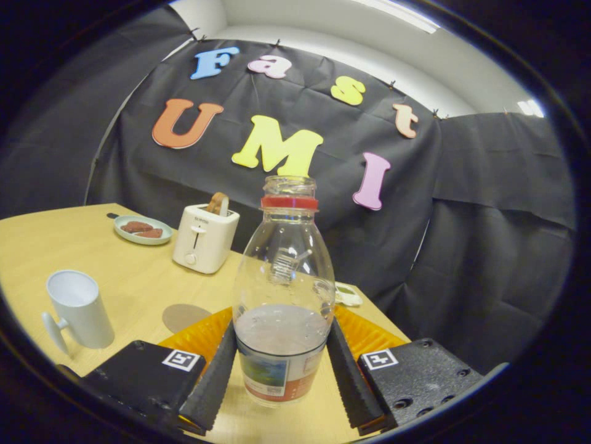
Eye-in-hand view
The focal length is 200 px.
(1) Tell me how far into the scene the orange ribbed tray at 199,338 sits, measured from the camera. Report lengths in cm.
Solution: approximately 8.4 centimetres
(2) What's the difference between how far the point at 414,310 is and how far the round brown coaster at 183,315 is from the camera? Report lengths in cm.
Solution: approximately 54.3 centimetres
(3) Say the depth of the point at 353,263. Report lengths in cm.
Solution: approximately 89.2 centimetres
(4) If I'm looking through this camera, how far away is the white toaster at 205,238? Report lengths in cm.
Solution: approximately 43.2 centimetres
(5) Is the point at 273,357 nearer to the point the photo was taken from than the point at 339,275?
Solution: yes
